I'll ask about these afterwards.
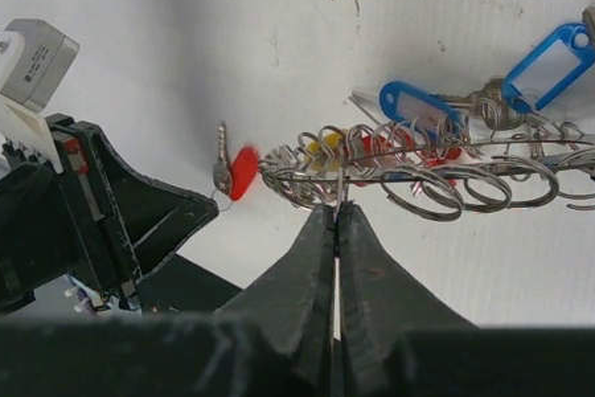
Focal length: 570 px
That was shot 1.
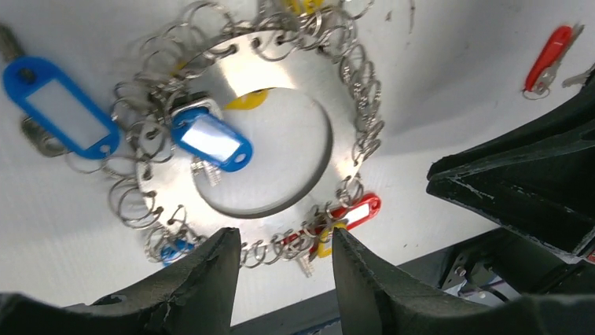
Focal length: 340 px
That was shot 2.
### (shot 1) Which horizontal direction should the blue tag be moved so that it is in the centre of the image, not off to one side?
Left.

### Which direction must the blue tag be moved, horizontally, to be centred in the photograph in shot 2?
Right.

